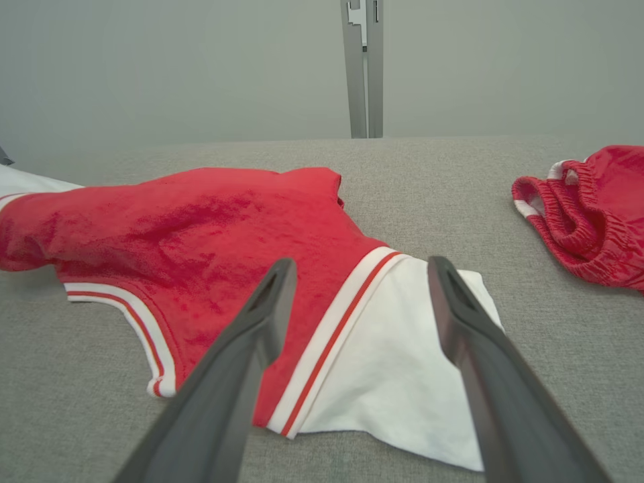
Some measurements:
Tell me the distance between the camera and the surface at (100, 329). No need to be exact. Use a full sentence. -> The camera depth at the surface at (100, 329) is 25 centimetres.
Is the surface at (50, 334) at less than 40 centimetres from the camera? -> yep
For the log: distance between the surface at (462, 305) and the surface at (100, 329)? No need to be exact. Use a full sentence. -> As the crow flies, the surface at (462, 305) to the surface at (100, 329) is 27 centimetres.
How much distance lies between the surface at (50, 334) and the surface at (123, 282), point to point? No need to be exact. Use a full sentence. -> The 3D distance between the surface at (50, 334) and the surface at (123, 282) comes to 6 centimetres.
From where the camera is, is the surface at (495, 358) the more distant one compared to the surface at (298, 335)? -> nope
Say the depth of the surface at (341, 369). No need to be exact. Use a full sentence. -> In camera coordinates, the surface at (341, 369) has a depth of 19 centimetres.
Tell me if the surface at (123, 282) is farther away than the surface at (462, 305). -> yep
